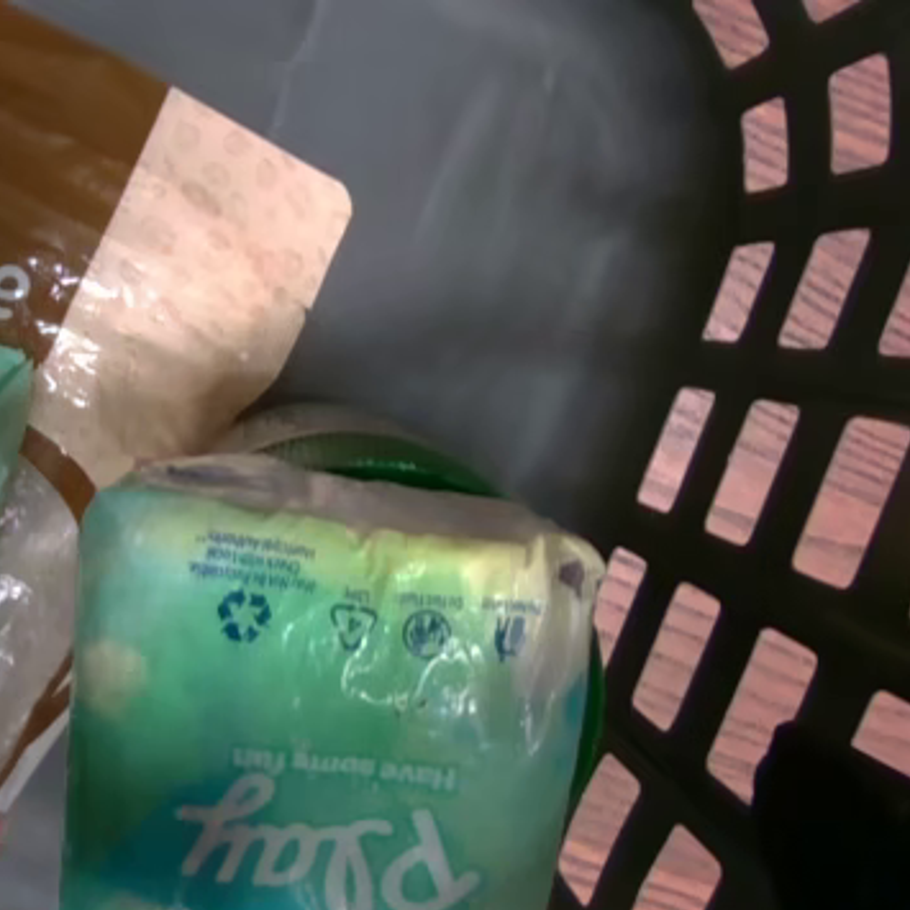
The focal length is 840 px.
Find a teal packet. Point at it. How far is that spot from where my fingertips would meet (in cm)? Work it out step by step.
Where the fingertips would meet: pixel (340, 758), depth ≈ 9.5 cm
Teal packet: pixel (331, 637), depth ≈ 7.7 cm
Ahead = object depth - fingertip depth = 7.7 - 9.5 = -1.8 cm
Right of the fingertips ≈ -0.1 cm
Down from the fingertips ≈ -1.8 cm
Total distance = √(ahead² + right² + down²) = √((-1.8)² + (-0.1)² + (-1.8)²) = 2.5 cm
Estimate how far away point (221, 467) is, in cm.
8.9
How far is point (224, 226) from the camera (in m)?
0.169
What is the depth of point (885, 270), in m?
0.132
